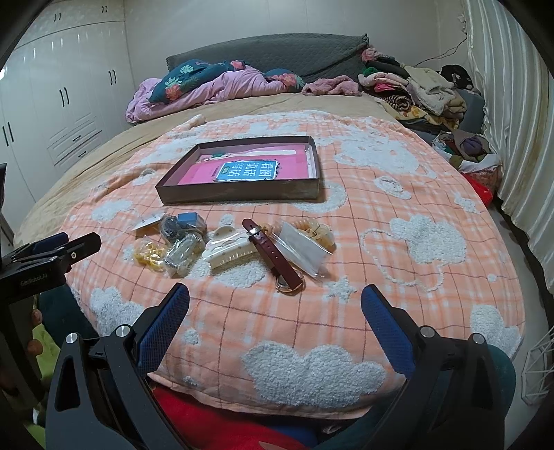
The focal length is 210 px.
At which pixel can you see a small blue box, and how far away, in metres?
(188,219), 0.277 metres

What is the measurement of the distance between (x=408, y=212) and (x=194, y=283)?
13.43 inches

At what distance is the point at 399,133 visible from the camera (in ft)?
1.975

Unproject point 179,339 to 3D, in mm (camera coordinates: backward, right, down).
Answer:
(-205, -111, 131)

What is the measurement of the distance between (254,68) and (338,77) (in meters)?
0.833

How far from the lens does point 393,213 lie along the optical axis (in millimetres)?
303

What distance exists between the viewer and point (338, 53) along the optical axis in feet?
4.732

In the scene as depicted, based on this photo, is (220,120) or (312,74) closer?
(220,120)

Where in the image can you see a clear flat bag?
(301,251)

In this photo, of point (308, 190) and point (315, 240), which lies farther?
point (308, 190)

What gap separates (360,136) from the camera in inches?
22.82

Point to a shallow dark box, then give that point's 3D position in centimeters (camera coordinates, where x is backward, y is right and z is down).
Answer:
[238, 194], at (-34.9, -6.0, -5.5)

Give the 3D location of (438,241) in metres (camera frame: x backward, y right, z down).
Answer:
(-0.258, 0.255, 0.022)

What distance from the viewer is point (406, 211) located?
305 mm

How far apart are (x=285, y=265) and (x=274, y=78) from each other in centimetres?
162.4

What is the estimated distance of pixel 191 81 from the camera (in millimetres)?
1242

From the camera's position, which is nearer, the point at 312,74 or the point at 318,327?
the point at 318,327

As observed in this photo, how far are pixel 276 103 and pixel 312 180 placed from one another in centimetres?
97.5

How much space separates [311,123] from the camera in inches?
27.58

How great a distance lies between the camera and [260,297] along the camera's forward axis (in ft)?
0.761

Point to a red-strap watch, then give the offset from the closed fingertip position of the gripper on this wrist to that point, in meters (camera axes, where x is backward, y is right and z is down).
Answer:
(273, 256), offset (-0.103, -0.003, -0.005)

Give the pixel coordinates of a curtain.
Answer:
[512,104]

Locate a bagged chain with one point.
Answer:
[181, 254]
